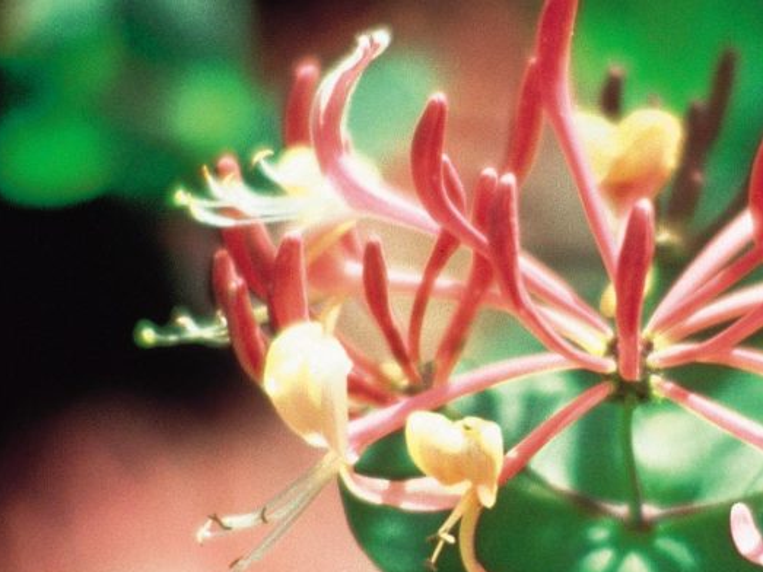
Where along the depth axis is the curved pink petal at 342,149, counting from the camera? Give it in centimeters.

23.3 cm

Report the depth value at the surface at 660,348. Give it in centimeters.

23.6 cm

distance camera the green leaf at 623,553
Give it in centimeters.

24.2 cm

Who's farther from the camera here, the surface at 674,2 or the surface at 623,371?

The surface at 674,2

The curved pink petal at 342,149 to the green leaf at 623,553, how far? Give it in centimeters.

4.9 cm

